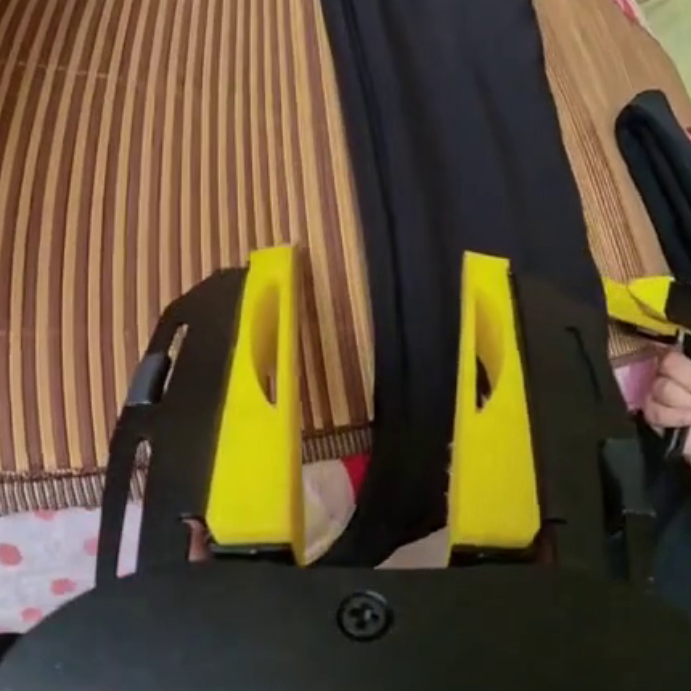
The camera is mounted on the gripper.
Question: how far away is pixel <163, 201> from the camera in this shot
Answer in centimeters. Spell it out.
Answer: sixteen centimetres

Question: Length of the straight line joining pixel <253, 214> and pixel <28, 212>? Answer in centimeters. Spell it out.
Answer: nine centimetres

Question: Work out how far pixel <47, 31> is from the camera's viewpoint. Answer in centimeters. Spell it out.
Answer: thirteen centimetres

